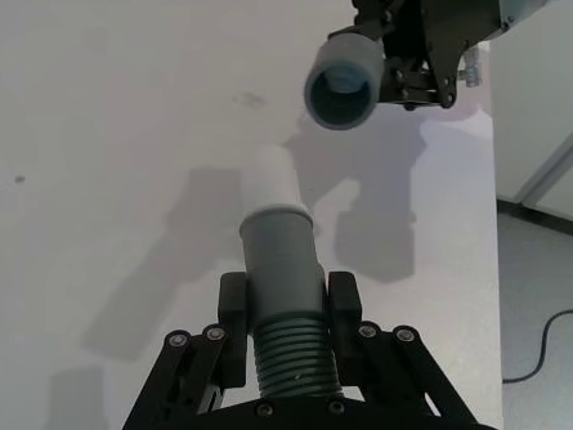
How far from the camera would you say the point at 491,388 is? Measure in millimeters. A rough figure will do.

Roughly 331 mm.

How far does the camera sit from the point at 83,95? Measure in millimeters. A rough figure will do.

Roughly 395 mm.

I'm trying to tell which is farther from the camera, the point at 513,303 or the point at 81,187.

The point at 513,303.

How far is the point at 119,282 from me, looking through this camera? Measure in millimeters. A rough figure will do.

Roughly 306 mm.

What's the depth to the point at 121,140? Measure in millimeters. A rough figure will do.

Roughly 379 mm.

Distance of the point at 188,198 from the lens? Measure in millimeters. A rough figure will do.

Roughly 365 mm.

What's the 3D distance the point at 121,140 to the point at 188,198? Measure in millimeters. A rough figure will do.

Roughly 71 mm.

